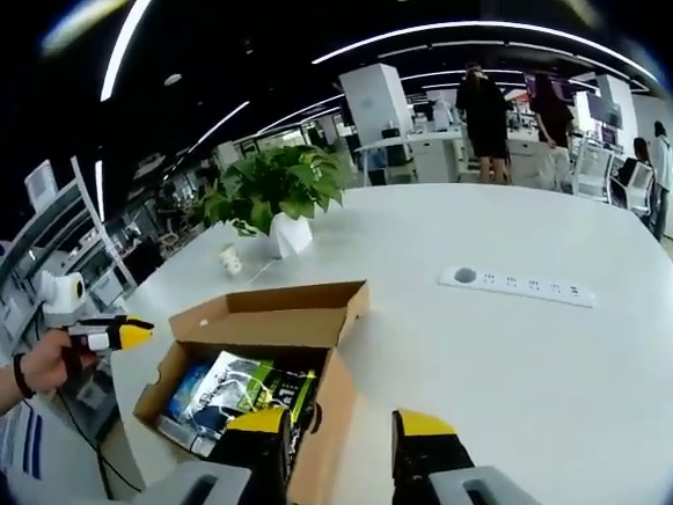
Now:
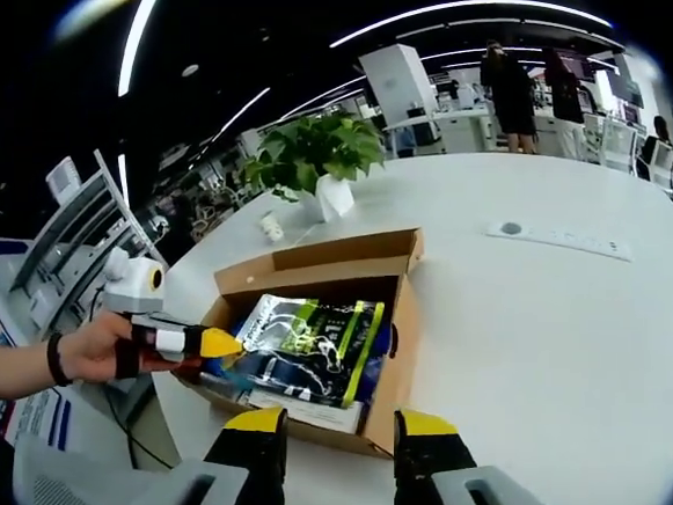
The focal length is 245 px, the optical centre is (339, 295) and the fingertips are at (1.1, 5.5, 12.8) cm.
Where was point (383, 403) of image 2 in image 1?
[305, 473]
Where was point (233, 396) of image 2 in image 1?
[187, 442]
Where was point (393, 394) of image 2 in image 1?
[314, 468]
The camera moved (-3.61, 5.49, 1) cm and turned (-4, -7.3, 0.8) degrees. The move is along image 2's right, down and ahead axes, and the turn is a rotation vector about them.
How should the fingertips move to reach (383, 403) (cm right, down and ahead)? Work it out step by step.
In image 1: (305, 473)
Lens distortion: too large to triangulate
Depth by eye ≈ 16.0 cm
Right of the camera ≈ 3.2 cm
Down from the camera ≈ 7.6 cm
Offset = (right, down, depth) - fingertips = (3.2, 7.6, 16.0) - (1.1, 5.5, 12.8) = (2.1, 2.1, 3.2) cm
Between the fingers? no
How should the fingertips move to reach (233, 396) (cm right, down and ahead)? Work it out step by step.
In image 1: (187, 442)
Lens distortion: too large to triangulate
Depth by eye ≈ 25.6 cm
Right of the camera ≈ -12.6 cm
Down from the camera ≈ 12.1 cm
Offset = (right, down, depth) - fingertips = (-12.6, 12.1, 25.6) - (1.1, 5.5, 12.8) = (-13.7, 6.6, 12.8) cm
Between the fingers? no
